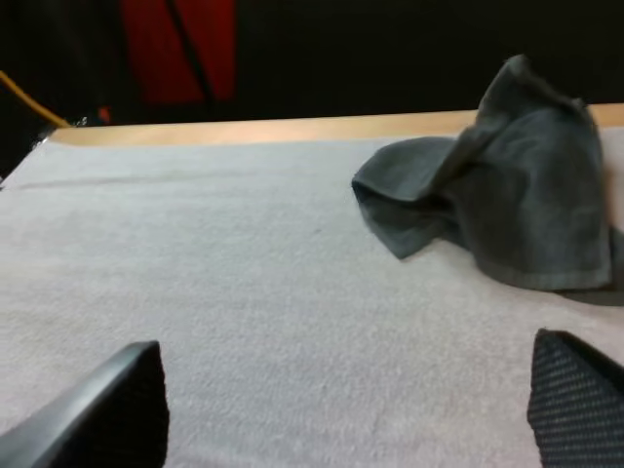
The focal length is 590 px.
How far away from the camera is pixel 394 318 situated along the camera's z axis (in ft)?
1.748

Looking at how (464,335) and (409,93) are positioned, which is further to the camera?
(409,93)

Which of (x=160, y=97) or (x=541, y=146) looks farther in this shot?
(x=160, y=97)

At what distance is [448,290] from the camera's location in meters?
0.539

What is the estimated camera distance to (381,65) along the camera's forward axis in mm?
1087

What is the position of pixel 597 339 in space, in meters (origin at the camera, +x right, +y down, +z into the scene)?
(0.219, 0.076, 0.471)

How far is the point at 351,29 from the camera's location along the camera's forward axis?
109.0cm

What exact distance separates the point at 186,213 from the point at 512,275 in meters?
0.375

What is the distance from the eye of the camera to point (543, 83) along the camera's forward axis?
0.585 metres

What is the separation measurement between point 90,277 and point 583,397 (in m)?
0.638

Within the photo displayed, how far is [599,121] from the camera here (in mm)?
642

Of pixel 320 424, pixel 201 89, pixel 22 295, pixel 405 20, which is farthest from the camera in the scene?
pixel 201 89

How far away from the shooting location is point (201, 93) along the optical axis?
138.9cm

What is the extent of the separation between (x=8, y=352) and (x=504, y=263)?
1.639ft

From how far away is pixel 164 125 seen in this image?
2.888 feet

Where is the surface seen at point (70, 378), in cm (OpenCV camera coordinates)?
(-23.4, 12.8, 56.4)

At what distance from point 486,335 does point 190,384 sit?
0.263 meters

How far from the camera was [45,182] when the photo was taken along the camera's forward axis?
83.1 centimetres

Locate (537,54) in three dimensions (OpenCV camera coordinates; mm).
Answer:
(341, -295, 935)

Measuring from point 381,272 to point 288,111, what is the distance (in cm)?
77.5

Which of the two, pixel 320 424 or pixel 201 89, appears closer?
pixel 320 424

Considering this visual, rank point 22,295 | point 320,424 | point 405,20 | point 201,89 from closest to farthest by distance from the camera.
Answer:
point 320,424 < point 22,295 < point 405,20 < point 201,89

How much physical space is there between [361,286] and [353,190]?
0.108m
